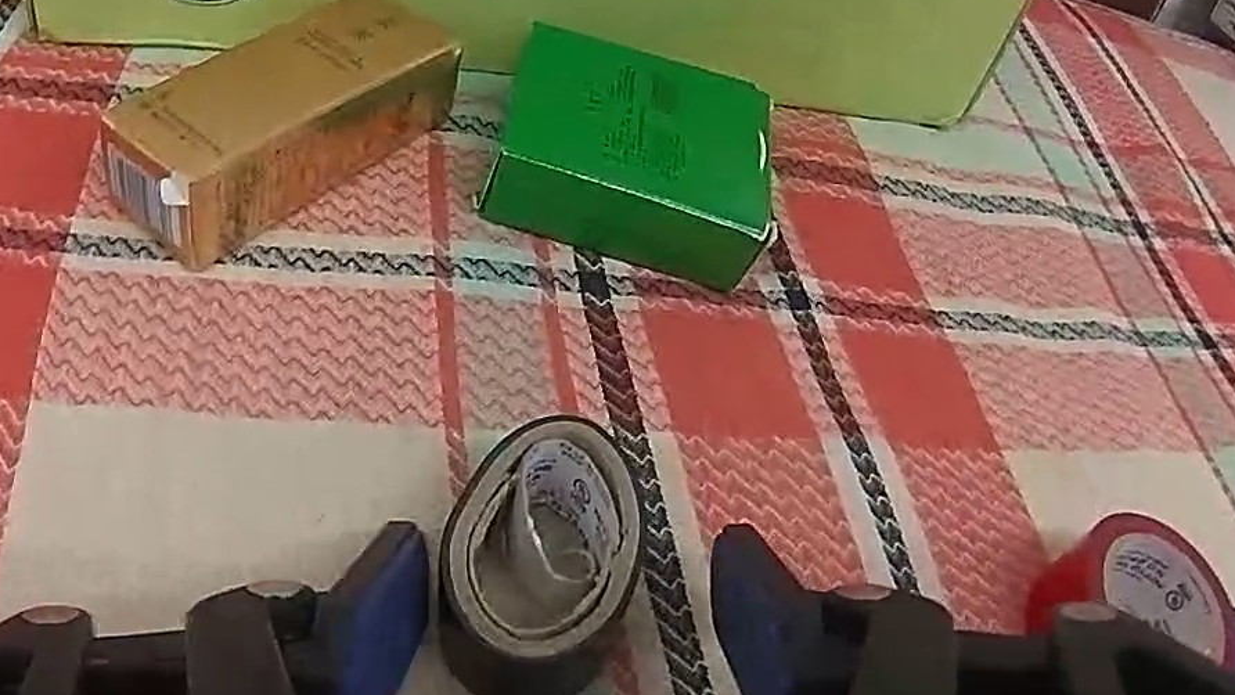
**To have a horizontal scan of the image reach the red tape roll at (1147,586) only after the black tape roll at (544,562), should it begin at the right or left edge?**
left

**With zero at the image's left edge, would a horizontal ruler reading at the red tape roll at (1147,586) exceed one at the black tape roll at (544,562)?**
yes

